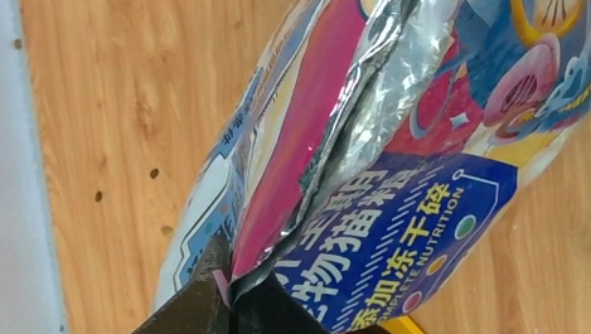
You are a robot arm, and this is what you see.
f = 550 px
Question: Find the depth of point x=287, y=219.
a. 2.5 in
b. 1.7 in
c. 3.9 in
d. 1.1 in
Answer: c

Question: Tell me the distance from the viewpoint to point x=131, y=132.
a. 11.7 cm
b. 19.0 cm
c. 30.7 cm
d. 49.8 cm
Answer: d

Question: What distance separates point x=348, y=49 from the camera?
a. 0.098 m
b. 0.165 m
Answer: a

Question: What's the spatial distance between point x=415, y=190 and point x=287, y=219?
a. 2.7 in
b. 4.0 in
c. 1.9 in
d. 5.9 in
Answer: b

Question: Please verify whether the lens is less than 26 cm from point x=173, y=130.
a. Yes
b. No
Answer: b

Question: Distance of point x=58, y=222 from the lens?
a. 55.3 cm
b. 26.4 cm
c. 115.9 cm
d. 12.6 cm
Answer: a

